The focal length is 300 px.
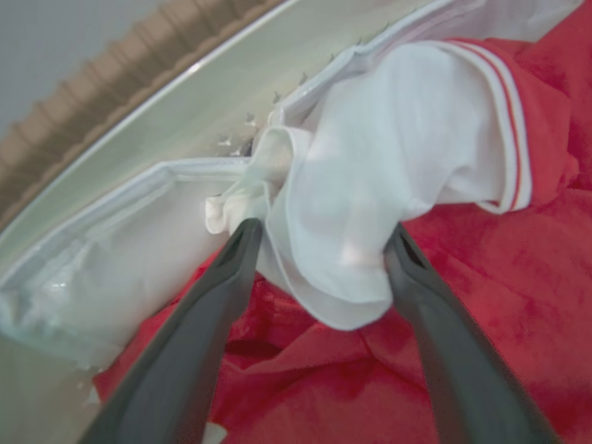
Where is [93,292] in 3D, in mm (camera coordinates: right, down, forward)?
(-77, 27, 115)

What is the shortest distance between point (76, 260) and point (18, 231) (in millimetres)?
20

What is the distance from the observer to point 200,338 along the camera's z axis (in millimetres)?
70

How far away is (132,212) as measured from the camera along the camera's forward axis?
0.375 ft

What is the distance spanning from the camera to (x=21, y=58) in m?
0.230

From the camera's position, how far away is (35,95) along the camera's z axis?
9.03 inches

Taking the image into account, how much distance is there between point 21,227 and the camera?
0.093 meters

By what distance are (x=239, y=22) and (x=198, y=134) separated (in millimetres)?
40

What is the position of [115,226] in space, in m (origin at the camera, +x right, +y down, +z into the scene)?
(-0.066, 0.002, 0.113)

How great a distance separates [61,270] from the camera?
0.105 meters

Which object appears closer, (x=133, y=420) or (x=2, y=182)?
(x=133, y=420)

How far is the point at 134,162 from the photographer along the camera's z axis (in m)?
0.110

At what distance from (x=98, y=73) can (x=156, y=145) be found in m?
0.029

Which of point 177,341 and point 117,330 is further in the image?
point 117,330

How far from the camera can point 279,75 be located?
0.385 feet

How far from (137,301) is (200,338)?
7.4cm

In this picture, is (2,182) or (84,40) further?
(84,40)
